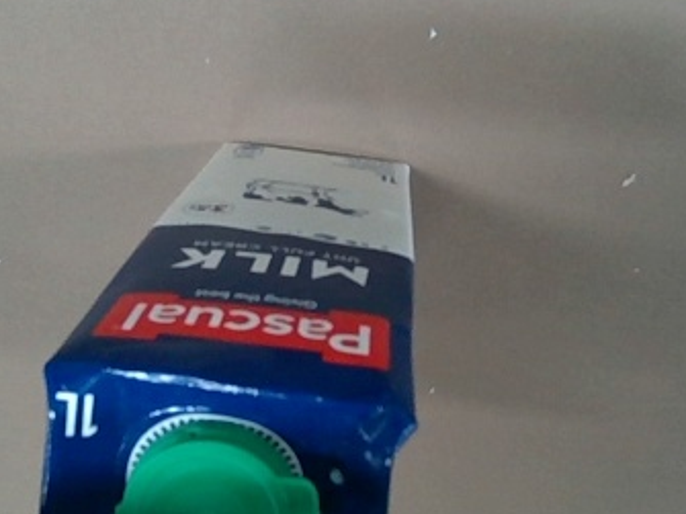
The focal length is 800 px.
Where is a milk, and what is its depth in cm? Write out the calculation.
Pixel: (246, 386)
Endpoints: (47, 416), (395, 462)
Span in pixels = sqrt((395 - 47)**2 + (462 - 416)**2) = 351 px
True span ~ 6.4 cm
Depth = focal length * true span / span in pixels = 800 * 6.4 / 351 = 14.6 cm
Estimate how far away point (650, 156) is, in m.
0.309
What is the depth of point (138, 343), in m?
0.152
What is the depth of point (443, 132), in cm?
31.1
